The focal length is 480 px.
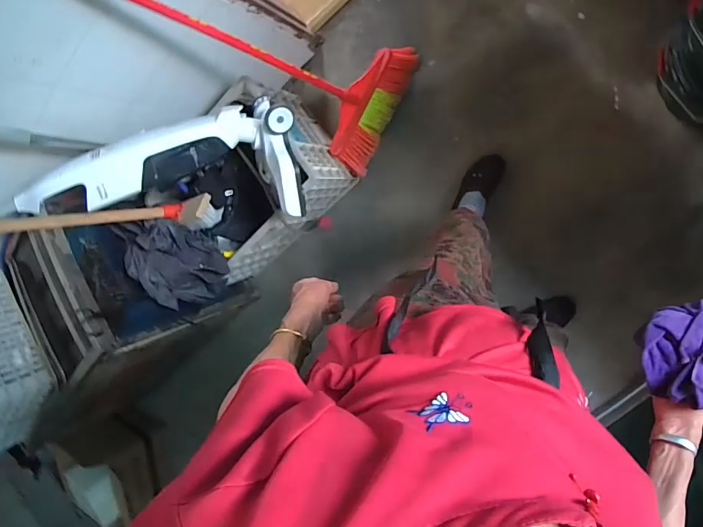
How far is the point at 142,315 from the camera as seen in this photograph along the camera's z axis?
4.040 feet

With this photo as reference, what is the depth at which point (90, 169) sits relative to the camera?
90.0 cm

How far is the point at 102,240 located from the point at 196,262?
0.292m

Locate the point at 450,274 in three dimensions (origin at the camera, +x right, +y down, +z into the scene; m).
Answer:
(0.131, 0.015, 0.628)

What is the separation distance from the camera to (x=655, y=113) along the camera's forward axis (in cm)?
96.9

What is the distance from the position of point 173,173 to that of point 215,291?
0.433 metres

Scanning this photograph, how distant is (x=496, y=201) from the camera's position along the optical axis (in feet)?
3.868

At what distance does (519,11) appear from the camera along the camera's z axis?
1117mm

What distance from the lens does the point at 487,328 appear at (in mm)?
438

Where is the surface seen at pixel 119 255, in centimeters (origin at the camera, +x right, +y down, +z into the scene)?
(-64.1, -0.2, 119.5)

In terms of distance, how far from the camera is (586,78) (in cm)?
104.1

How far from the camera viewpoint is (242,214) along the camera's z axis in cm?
126.4

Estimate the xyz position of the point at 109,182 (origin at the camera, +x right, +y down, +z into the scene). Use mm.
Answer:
(-527, -150, 918)

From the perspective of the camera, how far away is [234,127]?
3.262 feet
